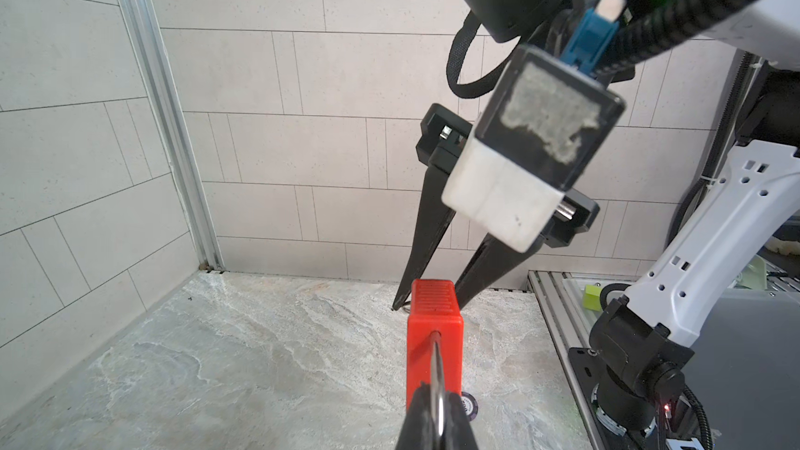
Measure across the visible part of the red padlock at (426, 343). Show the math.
Real span ≈ 2.1 cm
Edge pixels: (406, 343), (462, 344)
Span in pixels = √((462 − 406)² + (344 − 343)²) = 56 px
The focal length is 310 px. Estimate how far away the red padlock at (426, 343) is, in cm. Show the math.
Depth = focal length × real span / span in pixels = 310 × 2.1 / 56 = 11.6 cm
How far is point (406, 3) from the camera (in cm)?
52.7
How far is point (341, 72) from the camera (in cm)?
57.2
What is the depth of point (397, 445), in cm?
6.8
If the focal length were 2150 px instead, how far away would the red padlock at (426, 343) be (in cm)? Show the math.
Depth = focal length × real span / span in pixels = 2150 × 2.1 / 56 = 80.6 cm
